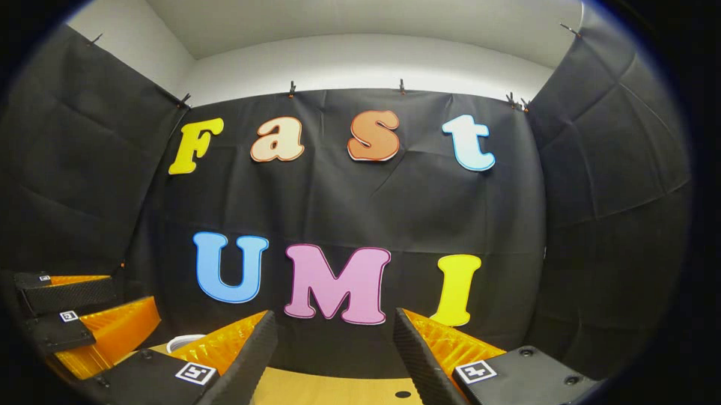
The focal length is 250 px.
Question: I want to know how far pixel <389, 128> is from pixel <518, 337>. Report lengths in centimeters. Roughly is fine. Spell it out.
Answer: ninety-eight centimetres

Question: What's the distance to pixel <518, 337> from the camera position (centimeters)? Roughly is fine. Spell it out.
Answer: sixty-four centimetres

Question: Which is nearer to us in this shot, pixel <463, 288> or pixel <204, 118>?
Answer: pixel <463, 288>

